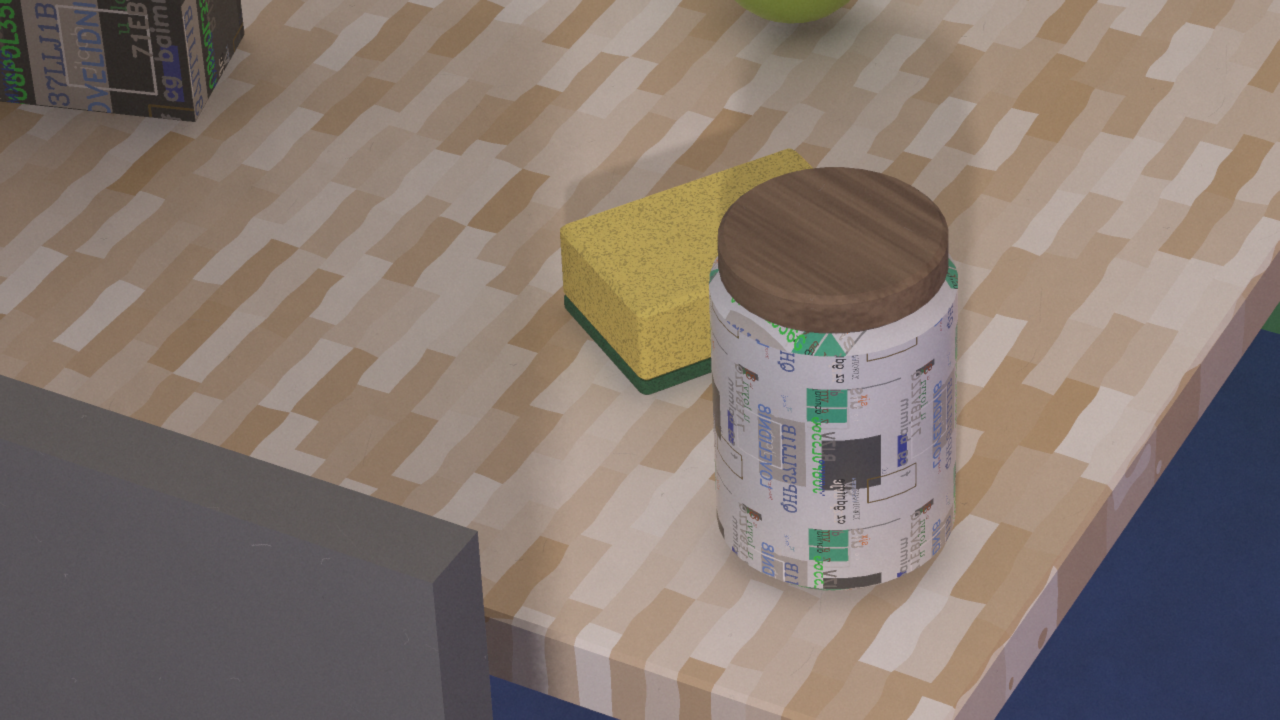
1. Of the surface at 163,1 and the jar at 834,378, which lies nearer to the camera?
The jar at 834,378
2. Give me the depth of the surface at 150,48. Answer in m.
1.6 metres
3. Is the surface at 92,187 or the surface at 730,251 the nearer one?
The surface at 730,251
